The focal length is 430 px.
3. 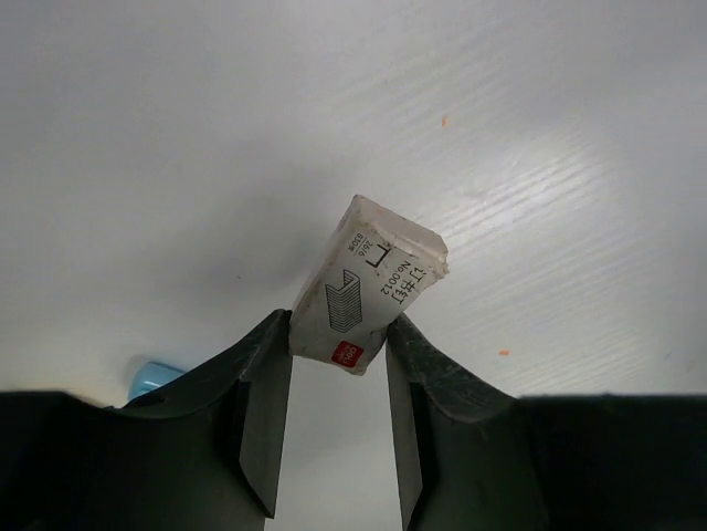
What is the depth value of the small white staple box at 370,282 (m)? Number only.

0.123

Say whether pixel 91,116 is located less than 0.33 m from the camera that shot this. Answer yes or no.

yes

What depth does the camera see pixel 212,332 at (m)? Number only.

0.202

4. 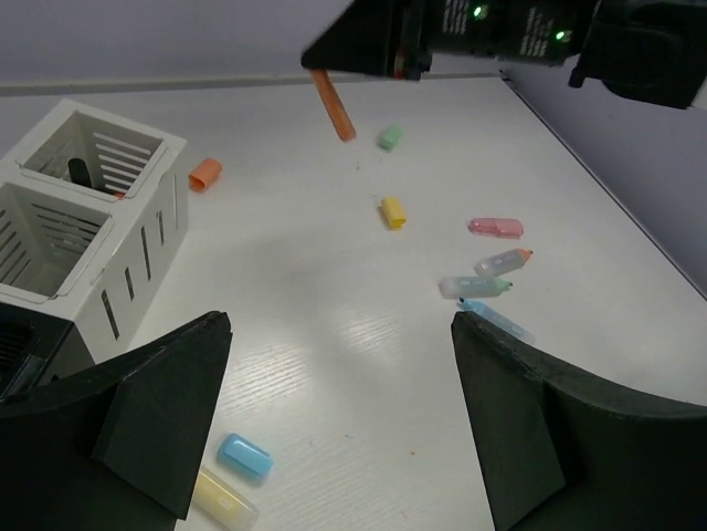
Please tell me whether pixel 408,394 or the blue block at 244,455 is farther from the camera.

pixel 408,394

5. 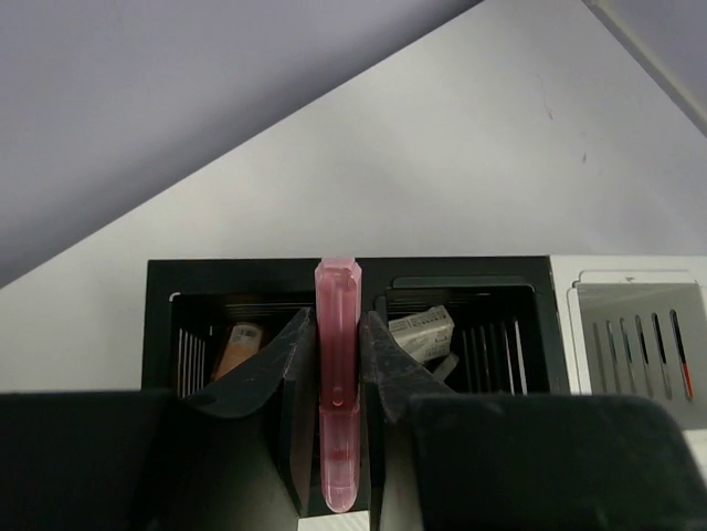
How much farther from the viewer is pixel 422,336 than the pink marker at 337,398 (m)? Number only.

0.119

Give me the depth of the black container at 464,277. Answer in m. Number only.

0.204

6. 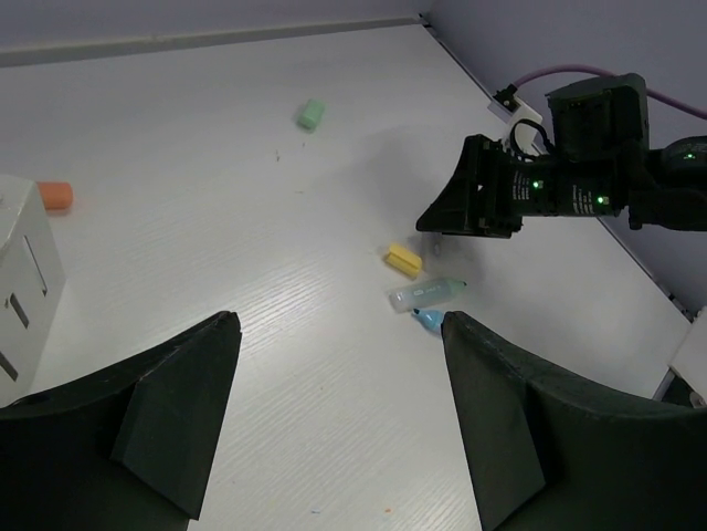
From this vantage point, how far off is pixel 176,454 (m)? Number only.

0.099

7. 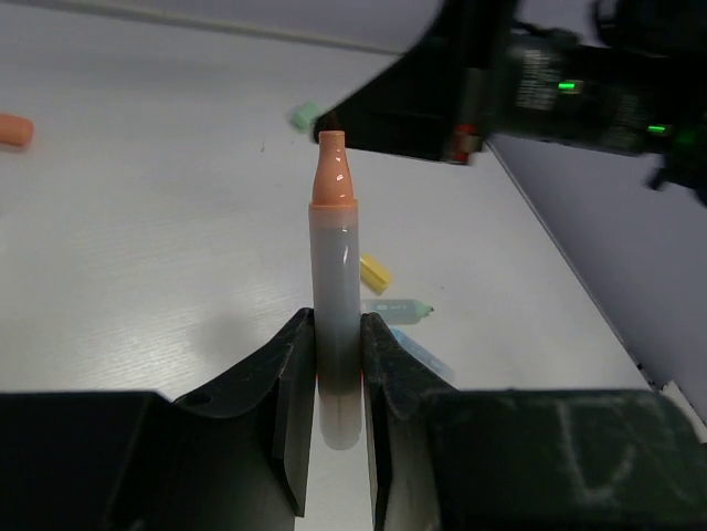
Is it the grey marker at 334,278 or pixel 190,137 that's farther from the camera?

pixel 190,137

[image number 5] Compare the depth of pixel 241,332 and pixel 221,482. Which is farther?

pixel 241,332

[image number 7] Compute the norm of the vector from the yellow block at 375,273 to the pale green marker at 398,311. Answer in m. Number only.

0.047

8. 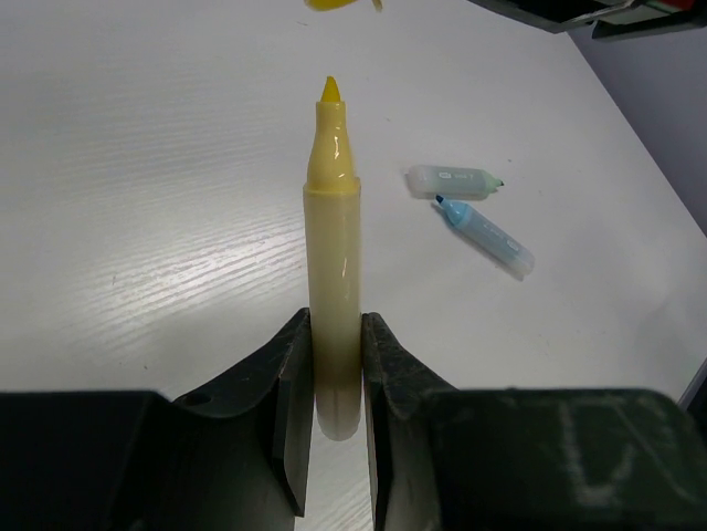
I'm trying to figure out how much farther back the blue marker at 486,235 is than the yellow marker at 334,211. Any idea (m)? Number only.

0.248

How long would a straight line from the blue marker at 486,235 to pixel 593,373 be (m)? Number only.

0.151

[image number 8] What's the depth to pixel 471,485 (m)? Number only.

0.030

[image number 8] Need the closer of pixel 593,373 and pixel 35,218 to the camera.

pixel 35,218

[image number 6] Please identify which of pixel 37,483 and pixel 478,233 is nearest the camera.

pixel 37,483

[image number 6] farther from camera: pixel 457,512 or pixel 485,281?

pixel 485,281

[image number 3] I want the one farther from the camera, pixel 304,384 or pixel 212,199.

pixel 304,384

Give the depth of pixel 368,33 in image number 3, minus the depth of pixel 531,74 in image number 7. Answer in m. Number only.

-0.069

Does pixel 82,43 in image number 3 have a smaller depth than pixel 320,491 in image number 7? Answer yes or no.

yes

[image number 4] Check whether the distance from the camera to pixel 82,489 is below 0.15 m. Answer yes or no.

yes

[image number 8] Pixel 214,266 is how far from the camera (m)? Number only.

0.249

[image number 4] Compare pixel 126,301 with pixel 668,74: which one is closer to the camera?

pixel 668,74

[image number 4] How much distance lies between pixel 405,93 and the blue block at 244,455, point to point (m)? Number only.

0.642

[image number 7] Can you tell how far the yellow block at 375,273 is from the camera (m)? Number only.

0.463

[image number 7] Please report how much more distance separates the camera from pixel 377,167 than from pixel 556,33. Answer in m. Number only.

0.345

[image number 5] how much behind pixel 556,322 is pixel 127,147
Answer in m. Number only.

0.084

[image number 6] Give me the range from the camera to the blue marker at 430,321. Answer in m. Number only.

0.466

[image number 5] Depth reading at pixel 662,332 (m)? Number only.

0.247

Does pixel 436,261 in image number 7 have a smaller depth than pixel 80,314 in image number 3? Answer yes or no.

no

